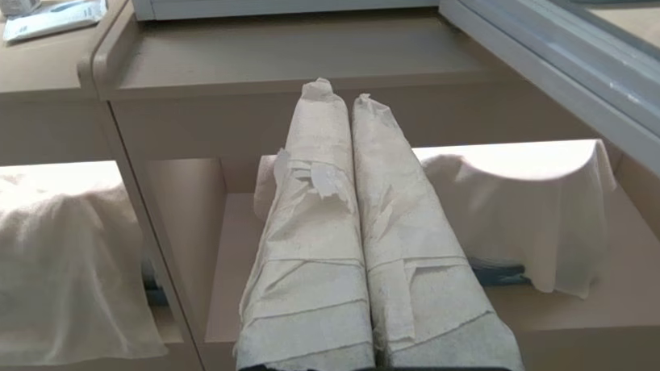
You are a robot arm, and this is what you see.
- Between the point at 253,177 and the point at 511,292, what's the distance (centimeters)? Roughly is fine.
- roughly 53 cm
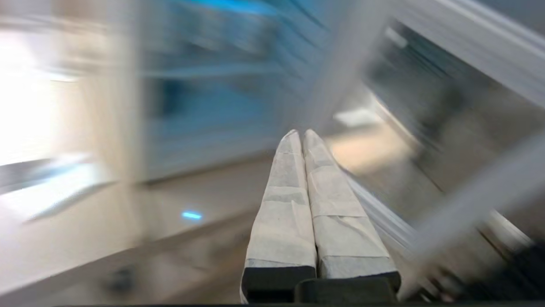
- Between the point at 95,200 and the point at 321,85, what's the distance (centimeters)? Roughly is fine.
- roughly 50 cm
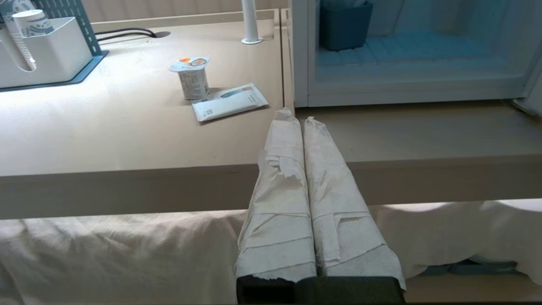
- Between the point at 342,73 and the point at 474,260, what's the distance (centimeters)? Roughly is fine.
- roughly 62 cm
